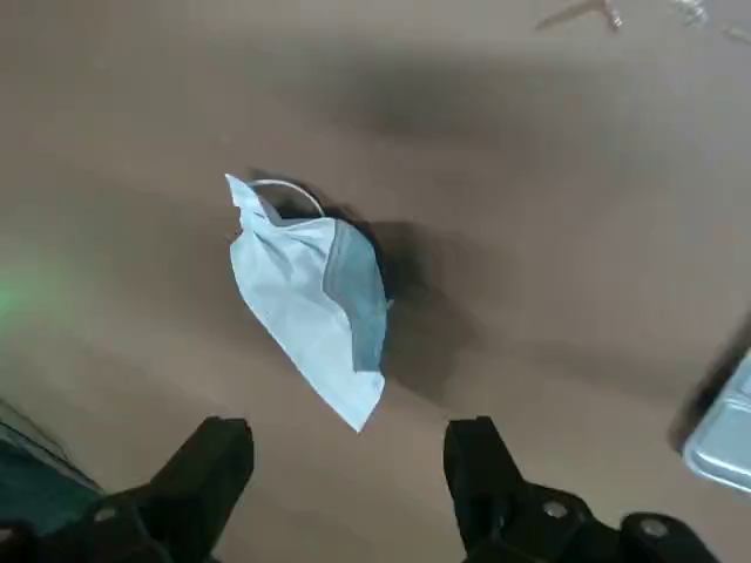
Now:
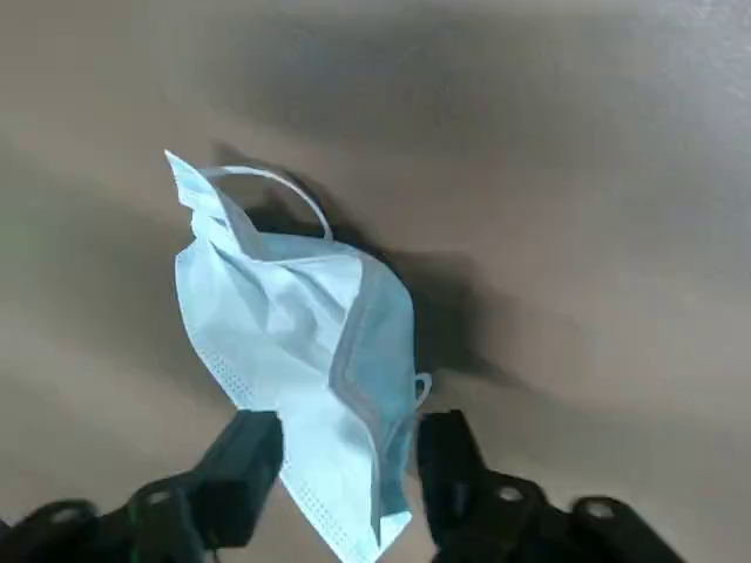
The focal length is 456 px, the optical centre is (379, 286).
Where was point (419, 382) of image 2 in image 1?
[391, 309]
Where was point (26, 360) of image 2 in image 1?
[123, 342]
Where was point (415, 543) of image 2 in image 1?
[409, 440]
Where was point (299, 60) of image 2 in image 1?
[297, 113]
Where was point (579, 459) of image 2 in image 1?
[498, 347]
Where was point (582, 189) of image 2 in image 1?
[460, 169]
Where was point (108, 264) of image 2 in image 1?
[184, 257]
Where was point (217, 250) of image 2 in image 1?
[257, 235]
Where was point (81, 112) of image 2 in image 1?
[167, 157]
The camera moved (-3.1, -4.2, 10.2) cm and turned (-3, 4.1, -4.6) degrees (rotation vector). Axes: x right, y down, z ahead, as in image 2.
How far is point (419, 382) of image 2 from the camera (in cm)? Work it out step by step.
In image 1: (391, 309)
Lens distortion: small
Without the rotation = (391, 309) rotated by (3, -4.1, 4.6) degrees = (357, 285)
Parallax in y = 285 - 382 = -97 px
Pixels from centre = 285 - 286 = -1 px
Depth = (focal length × move down - pixels from centre × move ahead) / parallax = (456 × (-4.2) - (-1) × 10.2) / (-97) = (-1915.2 - (-10.2)) / (-97) = -1905 / (-97) = 19.6 cm
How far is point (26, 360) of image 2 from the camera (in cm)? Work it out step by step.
In image 1: (123, 342)
Lens distortion: small
Without the rotation = (123, 342) rotated by (3, -4.1, 4.6) degrees = (76, 297)
Parallax in y = 297 - 360 = -63 px
Pixels from centre = 297 - 286 = 11 px
Depth = (focal length × move down - pixels from centre × move ahead) / parallax = (456 × (-4.2) - 11 × 10.2) / (-63) = (-1915.2 - 112.2) / (-63) = -2027.4 / (-63) = 32.2 cm
